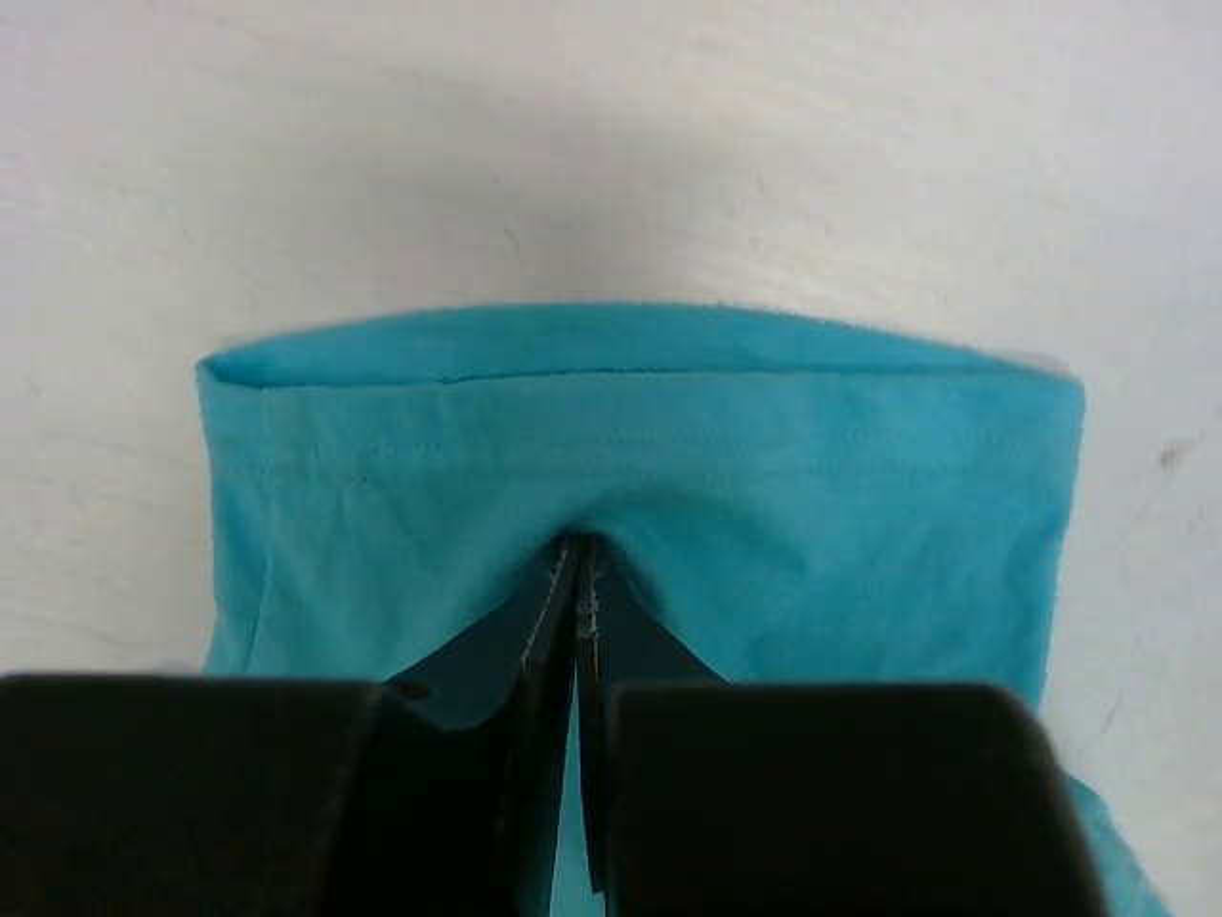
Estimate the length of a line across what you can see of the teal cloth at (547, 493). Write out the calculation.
Physical size ≈ 16.9 cm
Edge pixels: (212, 480), (1068, 514)
Size in the image = √((1068 − 212)² + (514 − 480)²) = 857 px
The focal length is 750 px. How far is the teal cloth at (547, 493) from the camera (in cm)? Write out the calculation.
Distance = focal length × physical size / size in the image = 750 × 16.9 / 857 = 14.8 cm
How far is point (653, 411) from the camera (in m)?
0.141
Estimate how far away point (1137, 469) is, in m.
0.148
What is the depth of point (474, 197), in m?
0.135
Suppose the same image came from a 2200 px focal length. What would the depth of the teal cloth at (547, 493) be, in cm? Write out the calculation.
Distance = focal length × physical size / size in the image = 2200 × 16.9 / 857 = 43.4 cm
